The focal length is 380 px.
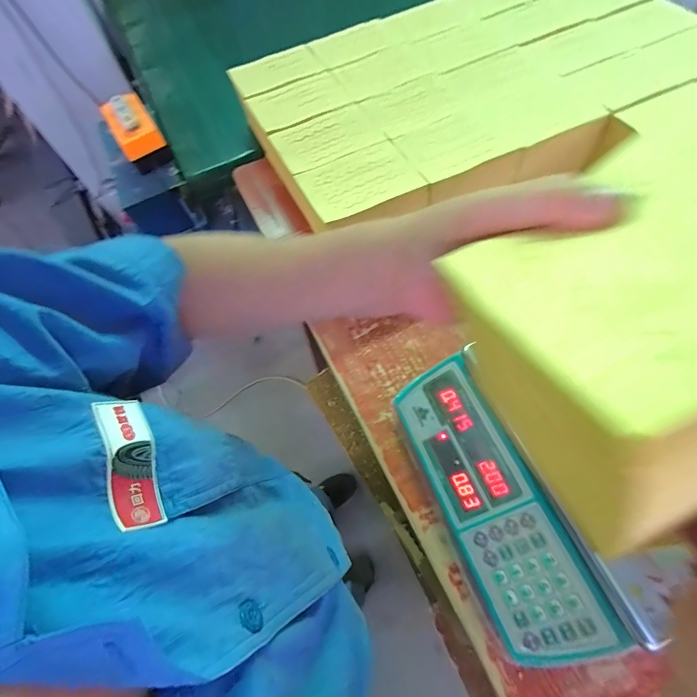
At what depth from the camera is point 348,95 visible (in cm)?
65.3

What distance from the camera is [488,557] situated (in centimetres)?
38.6

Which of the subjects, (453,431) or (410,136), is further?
(410,136)

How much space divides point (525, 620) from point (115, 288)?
44.3cm

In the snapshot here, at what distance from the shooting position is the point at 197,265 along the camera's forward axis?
0.958 ft

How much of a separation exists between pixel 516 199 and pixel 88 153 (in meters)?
1.390

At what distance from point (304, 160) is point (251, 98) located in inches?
7.87

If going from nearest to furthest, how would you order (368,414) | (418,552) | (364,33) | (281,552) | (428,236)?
(428,236), (281,552), (368,414), (364,33), (418,552)

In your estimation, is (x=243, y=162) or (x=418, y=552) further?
(x=418, y=552)

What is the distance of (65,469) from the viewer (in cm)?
18.6

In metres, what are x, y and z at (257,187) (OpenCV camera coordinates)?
(-0.178, -0.314, 0.748)

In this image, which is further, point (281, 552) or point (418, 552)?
point (418, 552)

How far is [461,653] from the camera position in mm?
772

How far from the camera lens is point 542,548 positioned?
0.365 meters

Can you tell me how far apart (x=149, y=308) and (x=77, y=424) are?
85 mm

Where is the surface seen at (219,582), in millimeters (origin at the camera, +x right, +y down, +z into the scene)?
(-71, 130, 213)

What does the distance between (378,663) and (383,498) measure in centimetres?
58.8

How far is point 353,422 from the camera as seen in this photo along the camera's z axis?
1044 millimetres

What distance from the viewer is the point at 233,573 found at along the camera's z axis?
222 mm

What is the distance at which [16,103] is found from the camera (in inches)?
42.67

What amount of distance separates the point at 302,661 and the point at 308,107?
0.732 m

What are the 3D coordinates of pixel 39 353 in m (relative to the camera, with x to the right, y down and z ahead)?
(-0.165, 0.003, 0.205)

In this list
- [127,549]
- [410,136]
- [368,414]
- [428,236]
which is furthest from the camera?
[410,136]
